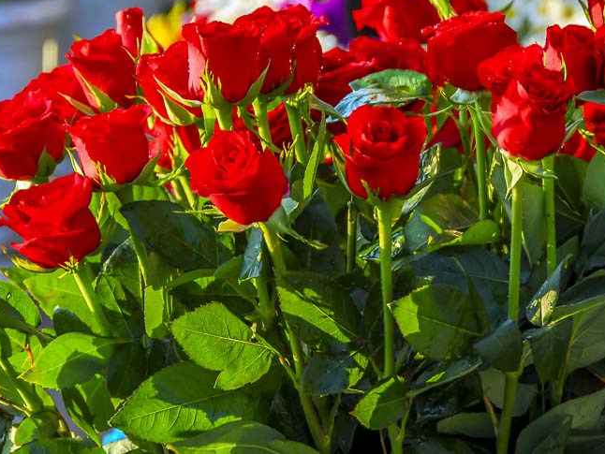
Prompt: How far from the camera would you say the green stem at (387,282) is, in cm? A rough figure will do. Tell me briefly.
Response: From the lens, the green stem at (387,282) is about 90cm away.

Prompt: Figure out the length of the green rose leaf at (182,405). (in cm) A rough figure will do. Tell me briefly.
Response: The longest side of the green rose leaf at (182,405) is approximately 7cm.

